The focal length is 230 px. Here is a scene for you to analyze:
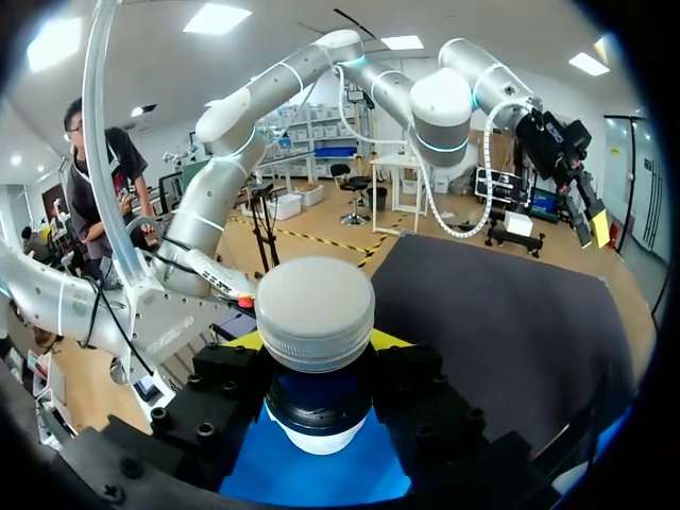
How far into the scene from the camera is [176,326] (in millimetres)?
336

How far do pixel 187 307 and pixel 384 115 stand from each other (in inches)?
168.68

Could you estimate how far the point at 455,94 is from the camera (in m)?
0.230

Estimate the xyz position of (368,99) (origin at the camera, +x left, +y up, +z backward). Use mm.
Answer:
(-701, 2597, -3238)

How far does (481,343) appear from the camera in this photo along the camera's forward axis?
0.246 meters

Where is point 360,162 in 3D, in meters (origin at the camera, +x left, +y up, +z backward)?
(-0.568, 1.497, -3.655)

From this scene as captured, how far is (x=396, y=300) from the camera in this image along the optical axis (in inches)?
13.84

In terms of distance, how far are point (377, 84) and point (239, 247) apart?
211.8 centimetres

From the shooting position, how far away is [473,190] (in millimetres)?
3111

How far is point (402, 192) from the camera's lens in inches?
119.49

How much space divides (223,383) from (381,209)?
112.70 inches

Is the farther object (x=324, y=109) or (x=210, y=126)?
(x=324, y=109)

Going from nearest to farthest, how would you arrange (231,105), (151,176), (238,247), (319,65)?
(231,105), (319,65), (238,247), (151,176)

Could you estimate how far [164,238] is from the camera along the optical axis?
14.83 inches

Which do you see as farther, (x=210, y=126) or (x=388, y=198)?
(x=388, y=198)

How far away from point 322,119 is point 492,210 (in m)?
3.439

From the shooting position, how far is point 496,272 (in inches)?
14.70

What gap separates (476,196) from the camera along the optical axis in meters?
3.000

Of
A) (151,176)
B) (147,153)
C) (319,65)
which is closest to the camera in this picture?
(319,65)

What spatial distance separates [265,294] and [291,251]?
2.031m

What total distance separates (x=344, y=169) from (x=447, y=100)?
7.962 ft

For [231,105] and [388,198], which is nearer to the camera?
[231,105]

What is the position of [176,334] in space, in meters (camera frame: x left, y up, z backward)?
(0.286, -0.162, -0.335)
